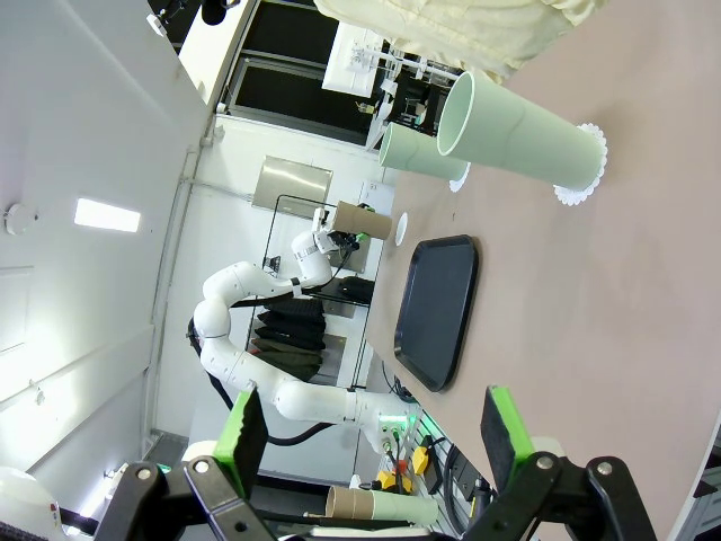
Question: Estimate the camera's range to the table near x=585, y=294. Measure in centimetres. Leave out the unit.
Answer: 36

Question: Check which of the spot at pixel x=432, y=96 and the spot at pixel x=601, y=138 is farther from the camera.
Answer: spot at pixel x=432, y=96

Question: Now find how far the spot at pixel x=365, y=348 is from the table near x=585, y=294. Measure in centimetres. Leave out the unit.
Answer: 440

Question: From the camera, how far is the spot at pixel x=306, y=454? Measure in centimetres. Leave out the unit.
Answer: 453

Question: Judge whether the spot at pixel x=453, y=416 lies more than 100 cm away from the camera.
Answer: no

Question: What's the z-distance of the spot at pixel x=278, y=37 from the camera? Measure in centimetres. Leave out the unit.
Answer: 424

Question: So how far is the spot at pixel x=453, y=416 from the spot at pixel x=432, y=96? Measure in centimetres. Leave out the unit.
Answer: 296

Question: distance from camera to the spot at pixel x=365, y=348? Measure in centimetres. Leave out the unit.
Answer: 469

